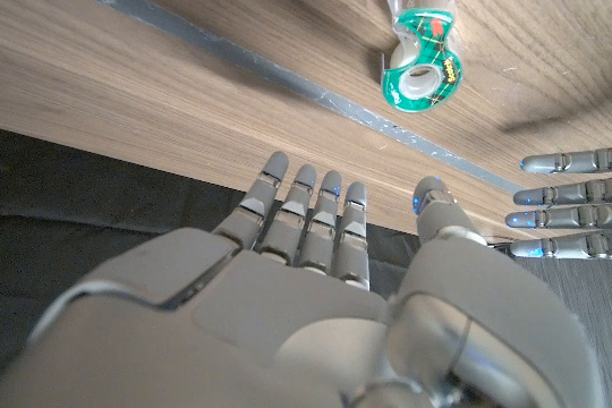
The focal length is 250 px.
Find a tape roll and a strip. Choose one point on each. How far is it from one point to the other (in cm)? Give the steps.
Tape roll: at (423, 74), depth ≈ 17.9 cm
Strip: at (176, 30), depth ≈ 17.8 cm
Difference in the image plane ≈ 17.7 cm
Depth difference = 17.9 - 17.8 = 0.1 cm
Distance = √(difference in the image plane² + depth difference²) = √(17.7² + 0.1²) = 17.7 cm
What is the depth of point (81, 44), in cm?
19.3
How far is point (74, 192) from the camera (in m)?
0.361
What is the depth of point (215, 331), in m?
0.054
